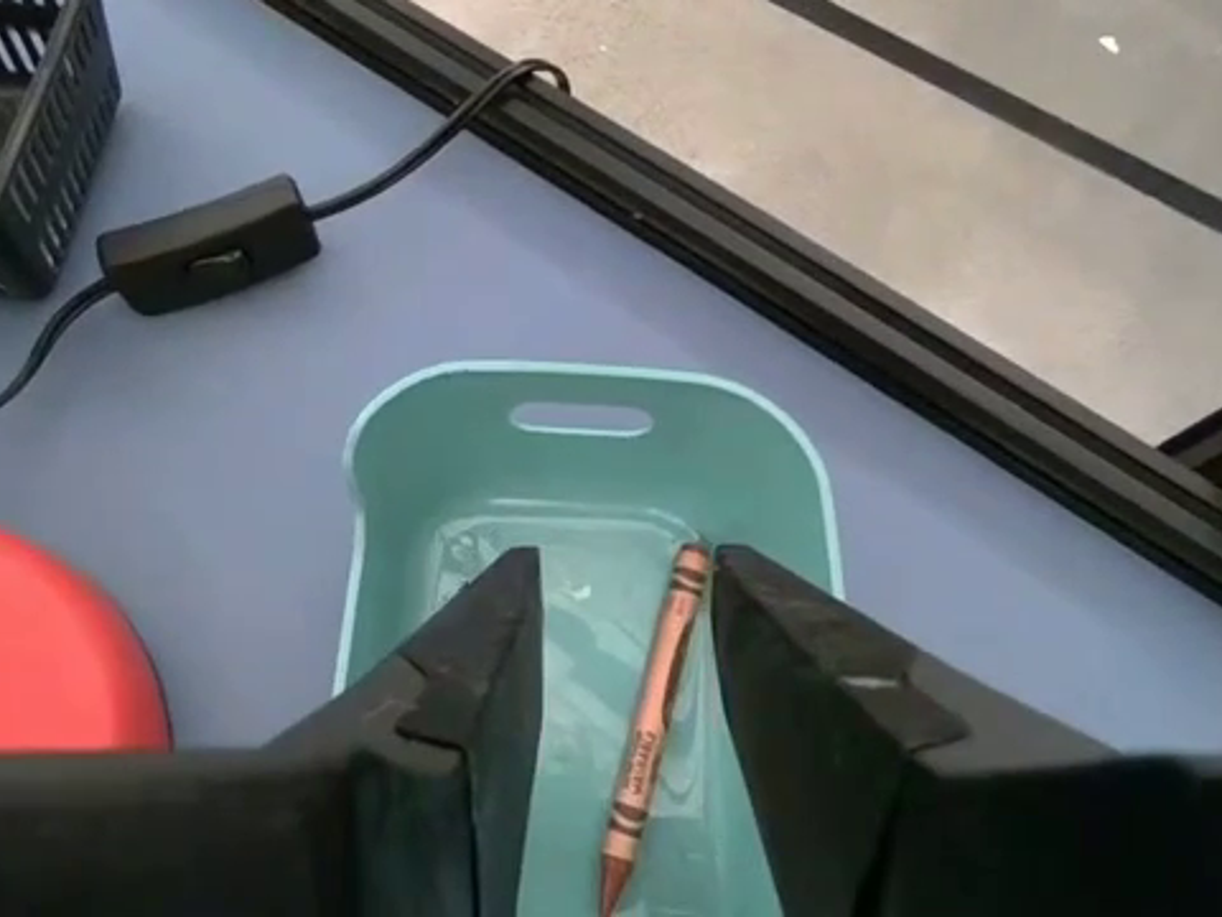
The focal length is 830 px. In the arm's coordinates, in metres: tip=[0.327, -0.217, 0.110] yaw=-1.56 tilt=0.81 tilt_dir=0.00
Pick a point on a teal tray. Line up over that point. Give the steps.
Teal tray: pixel (395, 459)
Going straight down, the gripper lands at: (589, 726)
Error right in the picture ≈ -0.046 m
Error up in the picture ≈ 0.054 m
Picture right, in the arm's axes = (cos(yaw), sin(yaw)) = (cos(-1.56), sin(-1.56)) = (0.011, -1.000)
Picture up, in the arm's axes = (-sin(yaw), cos(yaw)) = (1.000, 0.011)
Move = error right · picture right + error up · picture up = -0.046 · (0.011, -1.000) + 0.054 · (1.000, 0.011) = (0.053, 0.047) m
Target = tip + move = (0.327, -0.217) + (0.053, 0.047) = (0.380, -0.170) m
Distance to move = √(0.053² + 0.047²) = 0.071 m
Lined up before the move (within 0.02 m)? 0.071 ≥ 0.02, so no
